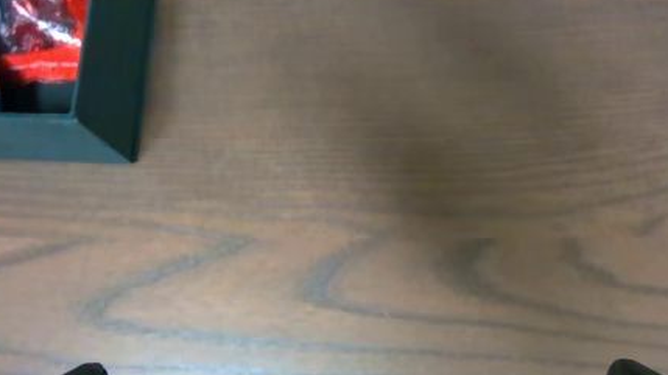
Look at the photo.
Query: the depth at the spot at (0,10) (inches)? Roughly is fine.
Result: 13
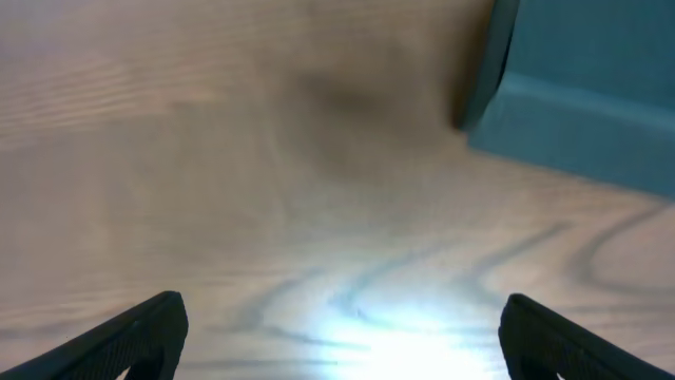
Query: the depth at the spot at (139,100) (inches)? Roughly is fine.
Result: 14
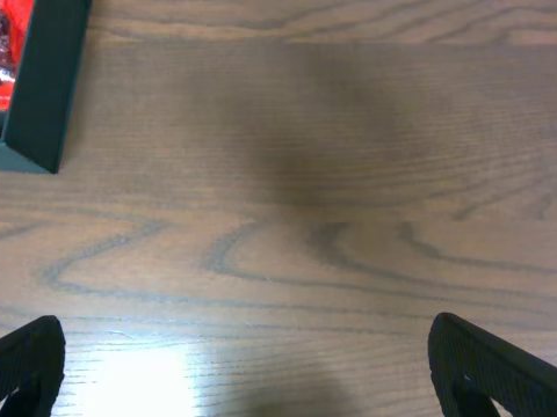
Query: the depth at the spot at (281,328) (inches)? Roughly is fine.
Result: 12
